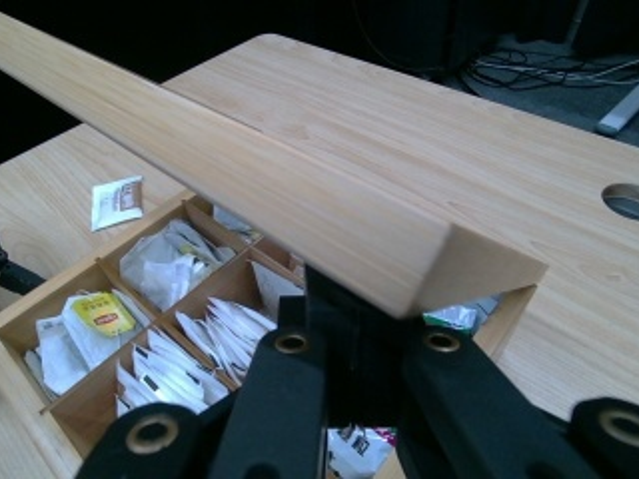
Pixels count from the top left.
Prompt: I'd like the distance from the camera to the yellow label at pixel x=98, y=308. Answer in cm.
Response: 26.4 centimetres

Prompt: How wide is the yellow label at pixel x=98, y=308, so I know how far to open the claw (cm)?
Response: 2.4 centimetres

